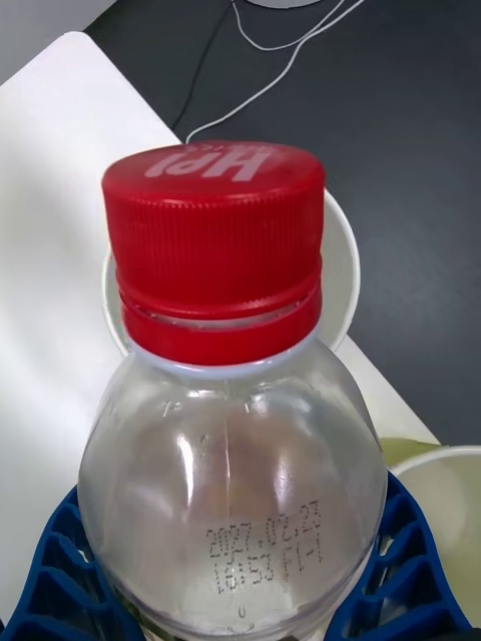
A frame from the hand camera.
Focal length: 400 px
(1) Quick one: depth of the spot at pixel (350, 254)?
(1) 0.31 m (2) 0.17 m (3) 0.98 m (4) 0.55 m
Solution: (1) 0.31 m
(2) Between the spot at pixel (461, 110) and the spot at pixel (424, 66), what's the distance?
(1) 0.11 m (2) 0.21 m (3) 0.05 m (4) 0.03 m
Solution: (2) 0.21 m
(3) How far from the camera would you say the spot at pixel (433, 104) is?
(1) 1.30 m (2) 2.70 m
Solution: (1) 1.30 m
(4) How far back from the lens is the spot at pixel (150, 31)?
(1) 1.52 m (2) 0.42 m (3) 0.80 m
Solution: (1) 1.52 m
